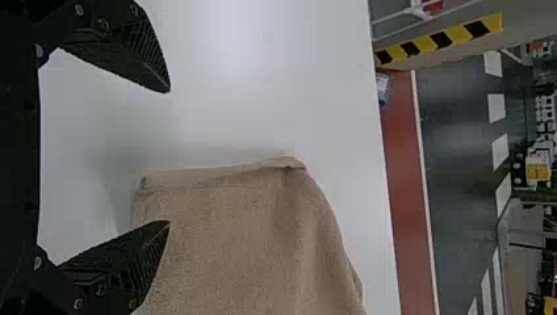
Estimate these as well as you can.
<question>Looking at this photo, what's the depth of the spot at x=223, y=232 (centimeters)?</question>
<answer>27.1 centimeters</answer>
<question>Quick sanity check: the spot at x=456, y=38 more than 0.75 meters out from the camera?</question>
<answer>yes</answer>
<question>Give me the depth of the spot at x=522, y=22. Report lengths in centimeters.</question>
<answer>155.8 centimeters</answer>
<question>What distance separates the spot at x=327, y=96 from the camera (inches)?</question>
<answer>15.5 inches</answer>
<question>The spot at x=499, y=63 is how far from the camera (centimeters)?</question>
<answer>657.5 centimeters</answer>
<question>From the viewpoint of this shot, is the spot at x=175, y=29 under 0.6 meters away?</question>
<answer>yes</answer>
